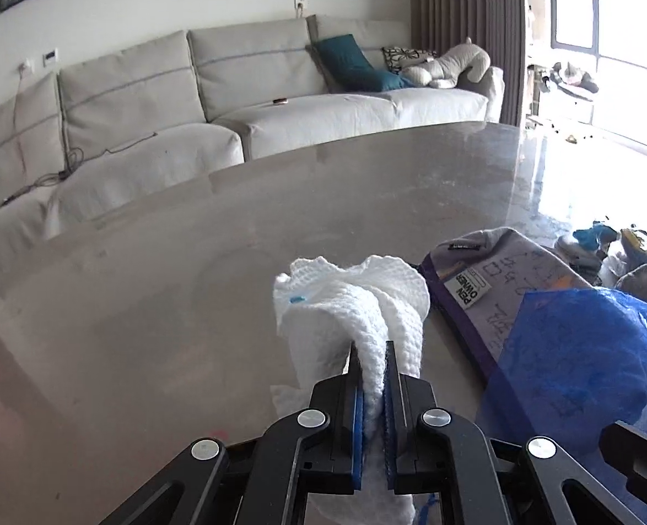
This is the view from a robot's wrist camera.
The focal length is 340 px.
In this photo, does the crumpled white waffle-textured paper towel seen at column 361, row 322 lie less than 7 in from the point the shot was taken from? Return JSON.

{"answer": true}

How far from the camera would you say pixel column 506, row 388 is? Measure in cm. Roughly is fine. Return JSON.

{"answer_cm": 14}

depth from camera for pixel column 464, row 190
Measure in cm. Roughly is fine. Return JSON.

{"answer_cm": 41}

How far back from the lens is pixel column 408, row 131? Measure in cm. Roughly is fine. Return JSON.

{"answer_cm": 73}

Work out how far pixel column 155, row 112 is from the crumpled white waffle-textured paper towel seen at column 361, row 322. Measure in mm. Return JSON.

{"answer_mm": 1659}

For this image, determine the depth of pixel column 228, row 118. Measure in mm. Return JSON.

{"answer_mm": 1319}

